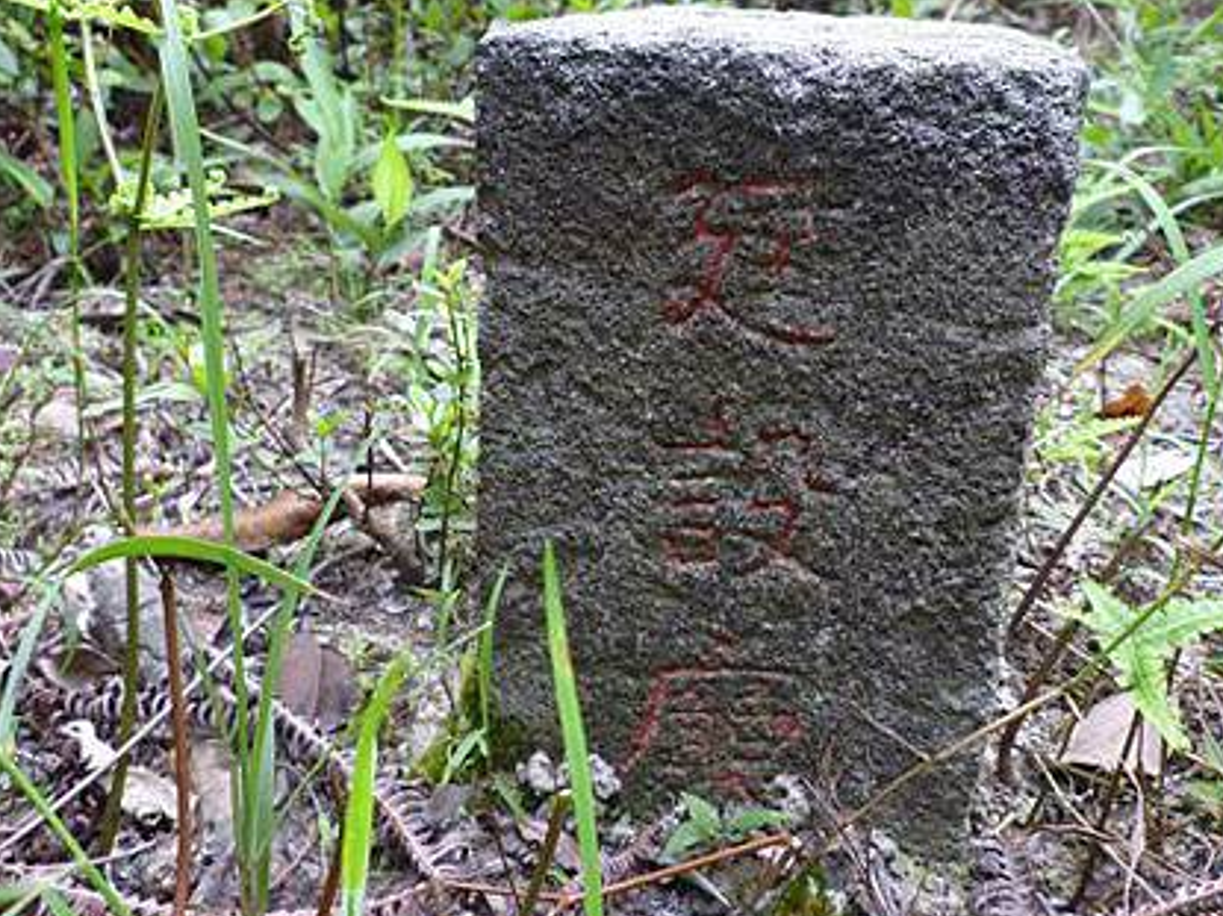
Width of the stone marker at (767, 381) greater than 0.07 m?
Yes.

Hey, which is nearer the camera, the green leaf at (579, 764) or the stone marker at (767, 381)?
The green leaf.

